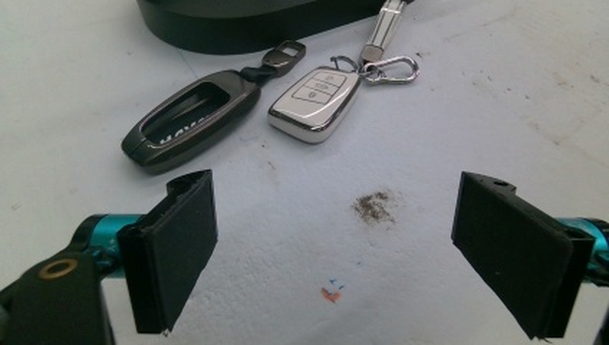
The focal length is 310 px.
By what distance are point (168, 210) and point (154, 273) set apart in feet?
0.050

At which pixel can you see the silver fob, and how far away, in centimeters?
(315, 104), 19.4 centimeters

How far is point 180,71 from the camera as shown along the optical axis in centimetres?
23.0

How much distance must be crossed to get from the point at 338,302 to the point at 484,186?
0.087 meters

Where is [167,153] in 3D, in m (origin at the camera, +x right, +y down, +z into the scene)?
(-0.075, -0.011, 0.170)

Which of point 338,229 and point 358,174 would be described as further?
point 358,174

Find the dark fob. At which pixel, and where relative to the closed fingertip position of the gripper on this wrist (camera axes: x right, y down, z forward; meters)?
[190, 121], offset (-0.079, -0.039, 0.076)

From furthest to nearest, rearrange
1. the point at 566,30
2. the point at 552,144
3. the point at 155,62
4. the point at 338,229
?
the point at 566,30, the point at 155,62, the point at 552,144, the point at 338,229

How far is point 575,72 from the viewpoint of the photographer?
0.858 ft

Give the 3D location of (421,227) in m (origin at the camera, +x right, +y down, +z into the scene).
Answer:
(0.063, 0.030, 0.168)

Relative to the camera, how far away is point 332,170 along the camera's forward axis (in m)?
0.186

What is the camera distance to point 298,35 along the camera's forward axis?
256mm

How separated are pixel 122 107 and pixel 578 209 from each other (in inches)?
11.41

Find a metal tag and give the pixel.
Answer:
(385, 20)

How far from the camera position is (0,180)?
168 mm

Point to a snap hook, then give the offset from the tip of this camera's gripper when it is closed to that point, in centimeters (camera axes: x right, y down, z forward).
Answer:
(392,71), offset (6.0, -8.8, 13.3)

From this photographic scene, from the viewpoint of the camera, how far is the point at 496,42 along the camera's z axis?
28.0 cm

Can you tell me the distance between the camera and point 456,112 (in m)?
0.222

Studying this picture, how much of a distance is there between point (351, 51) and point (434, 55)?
0.233 ft

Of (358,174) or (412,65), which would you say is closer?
(358,174)

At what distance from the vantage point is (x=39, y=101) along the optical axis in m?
0.203
